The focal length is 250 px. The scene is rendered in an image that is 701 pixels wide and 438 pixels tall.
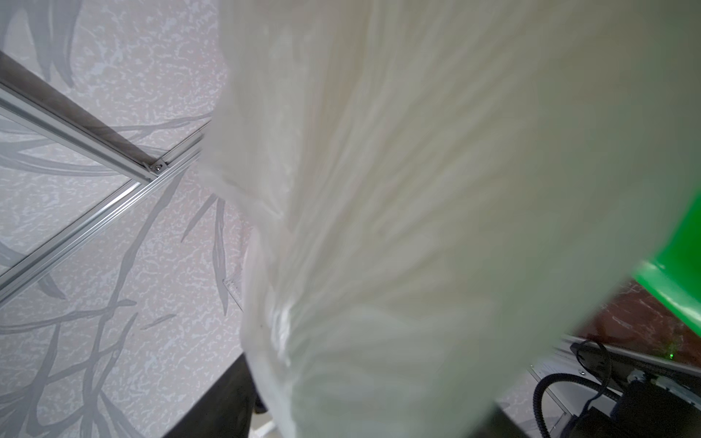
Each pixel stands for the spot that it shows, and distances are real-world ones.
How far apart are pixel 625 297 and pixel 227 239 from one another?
65.6 cm

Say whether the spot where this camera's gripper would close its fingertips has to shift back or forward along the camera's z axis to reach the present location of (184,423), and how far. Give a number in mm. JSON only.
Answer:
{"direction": "back", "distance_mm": 33}

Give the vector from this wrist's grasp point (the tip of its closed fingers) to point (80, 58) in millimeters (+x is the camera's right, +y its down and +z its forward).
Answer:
(-372, -265, 253)

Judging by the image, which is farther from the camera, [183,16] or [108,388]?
[108,388]

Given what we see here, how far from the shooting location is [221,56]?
0.493 m

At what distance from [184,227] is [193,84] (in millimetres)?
294

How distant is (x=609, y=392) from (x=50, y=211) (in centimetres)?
97.1

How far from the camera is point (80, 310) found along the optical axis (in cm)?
53.5

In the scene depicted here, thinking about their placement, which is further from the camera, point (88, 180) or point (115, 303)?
point (115, 303)

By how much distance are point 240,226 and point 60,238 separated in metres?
0.366

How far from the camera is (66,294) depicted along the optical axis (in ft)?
1.764

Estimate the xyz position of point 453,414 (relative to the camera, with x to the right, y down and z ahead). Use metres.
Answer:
(0.037, 0.061, 0.082)

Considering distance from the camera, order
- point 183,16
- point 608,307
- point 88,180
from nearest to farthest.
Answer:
1. point 608,307
2. point 183,16
3. point 88,180

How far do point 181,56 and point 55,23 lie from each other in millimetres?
156

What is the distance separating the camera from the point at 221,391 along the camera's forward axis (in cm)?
7.2

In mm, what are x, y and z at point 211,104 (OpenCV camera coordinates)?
(-296, -246, 557)

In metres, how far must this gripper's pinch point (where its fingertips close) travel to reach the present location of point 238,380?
0.038

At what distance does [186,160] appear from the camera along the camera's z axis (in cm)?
58.9

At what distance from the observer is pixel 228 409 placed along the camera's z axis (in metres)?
0.072

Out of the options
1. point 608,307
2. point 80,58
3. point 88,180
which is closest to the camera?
point 608,307

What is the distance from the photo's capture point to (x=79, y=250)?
55.2 centimetres

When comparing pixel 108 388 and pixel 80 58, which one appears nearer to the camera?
pixel 80 58

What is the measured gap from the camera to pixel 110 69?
0.381 m

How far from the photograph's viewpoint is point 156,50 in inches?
15.97

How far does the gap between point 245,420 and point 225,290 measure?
542 millimetres

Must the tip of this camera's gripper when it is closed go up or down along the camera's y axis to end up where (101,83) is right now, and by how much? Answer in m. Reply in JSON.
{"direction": "up", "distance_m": 0.253}

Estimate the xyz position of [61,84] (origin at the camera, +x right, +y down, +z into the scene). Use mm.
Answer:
(-405, -183, 354)
